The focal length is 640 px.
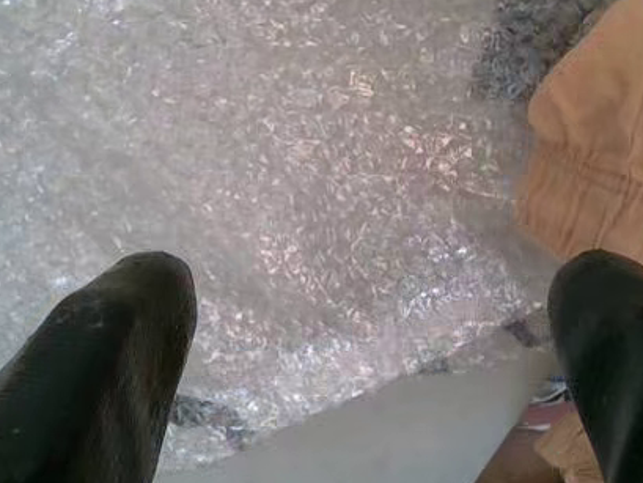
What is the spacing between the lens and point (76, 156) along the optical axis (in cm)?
23.5

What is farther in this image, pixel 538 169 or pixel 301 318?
pixel 301 318

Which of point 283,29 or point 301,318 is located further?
point 301,318

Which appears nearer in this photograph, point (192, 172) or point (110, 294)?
point (110, 294)

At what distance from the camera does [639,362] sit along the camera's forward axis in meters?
0.07

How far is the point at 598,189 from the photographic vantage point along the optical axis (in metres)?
0.23

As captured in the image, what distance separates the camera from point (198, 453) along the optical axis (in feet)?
1.06

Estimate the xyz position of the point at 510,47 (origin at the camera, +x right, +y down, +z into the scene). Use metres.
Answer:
(0.073, -0.075, 0.246)

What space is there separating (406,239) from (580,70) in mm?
103

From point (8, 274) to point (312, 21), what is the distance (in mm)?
156

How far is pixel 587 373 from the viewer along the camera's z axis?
0.09m

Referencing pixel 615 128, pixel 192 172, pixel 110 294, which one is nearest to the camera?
pixel 110 294

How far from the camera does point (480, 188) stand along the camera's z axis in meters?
0.28

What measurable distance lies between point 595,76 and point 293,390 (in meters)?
0.19

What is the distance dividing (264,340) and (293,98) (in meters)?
0.12

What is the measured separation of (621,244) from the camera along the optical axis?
0.743 feet

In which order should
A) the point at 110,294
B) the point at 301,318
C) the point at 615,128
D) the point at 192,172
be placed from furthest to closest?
the point at 301,318, the point at 192,172, the point at 615,128, the point at 110,294

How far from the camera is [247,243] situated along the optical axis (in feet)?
0.88

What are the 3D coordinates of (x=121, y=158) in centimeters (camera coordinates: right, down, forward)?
(-7.4, -3.1, 23.8)

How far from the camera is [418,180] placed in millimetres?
270

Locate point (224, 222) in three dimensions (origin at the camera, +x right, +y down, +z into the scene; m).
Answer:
(-0.040, -0.008, 0.262)

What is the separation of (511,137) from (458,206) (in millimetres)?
37

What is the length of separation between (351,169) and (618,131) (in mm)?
100
